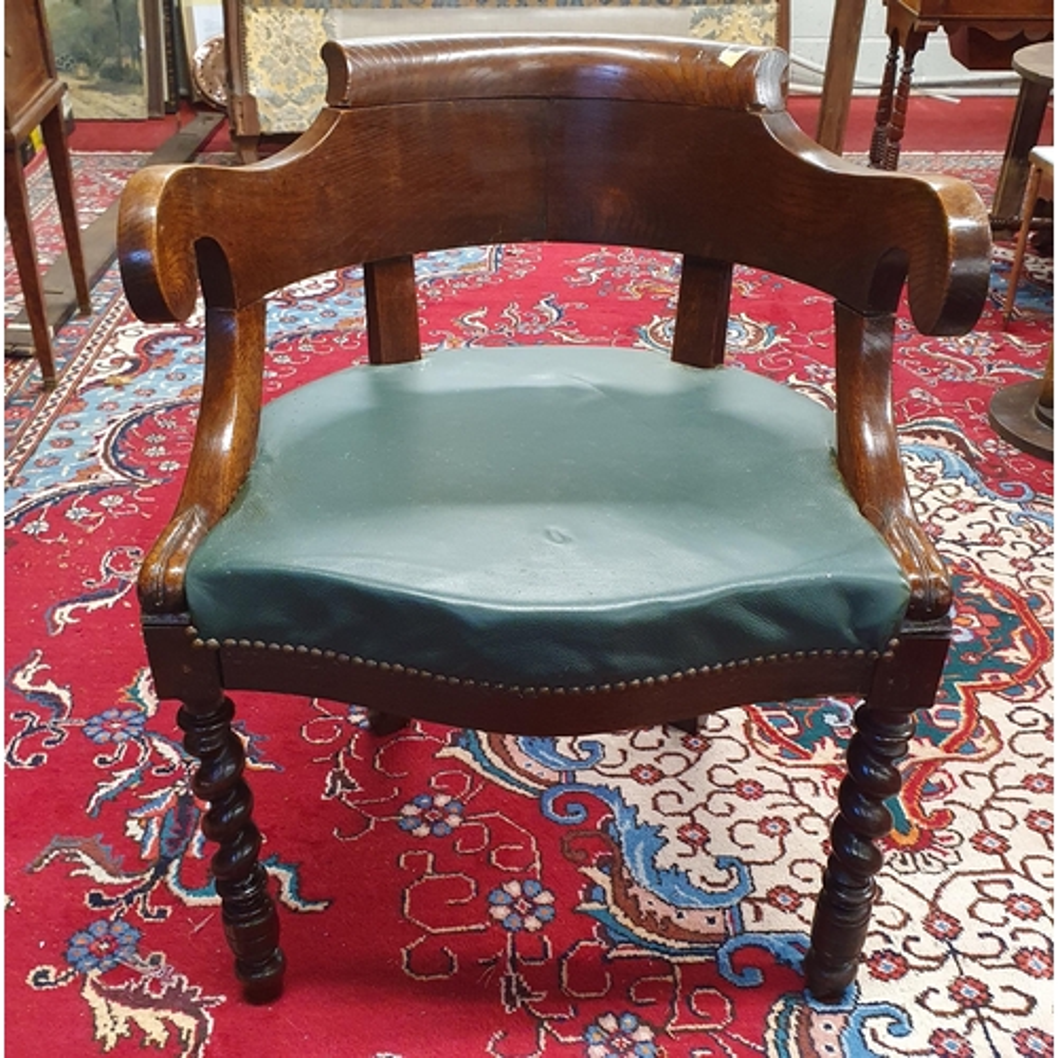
Between the chair backrest crest rail and the brass tack trim, which is further from where the shot was taken? The chair backrest crest rail
The point at (x=959, y=862) and the turned wooden leg at (x=868, y=805): which of them is farther from the lens? The point at (x=959, y=862)
For this image, determine the depth of the point at (x=377, y=111). 1.49 metres
I want to know how far the tufted leather cushion is from the camera. 1.35 metres
Which object, the point at (x=515, y=176) or the point at (x=868, y=572), has more distance to the camera? The point at (x=515, y=176)
what is distance of the chair arm support spindle at (x=881, y=455) to the camera 1.39 metres
